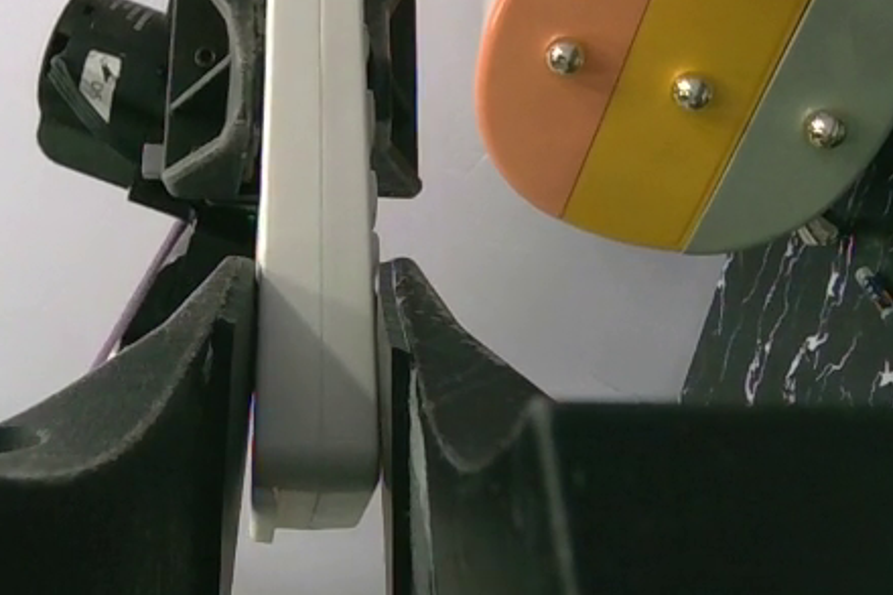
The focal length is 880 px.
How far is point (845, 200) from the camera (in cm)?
55.5
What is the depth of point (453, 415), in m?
0.08
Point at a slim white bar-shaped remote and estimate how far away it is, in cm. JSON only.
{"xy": [315, 386], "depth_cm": 12.7}
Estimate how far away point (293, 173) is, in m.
0.15
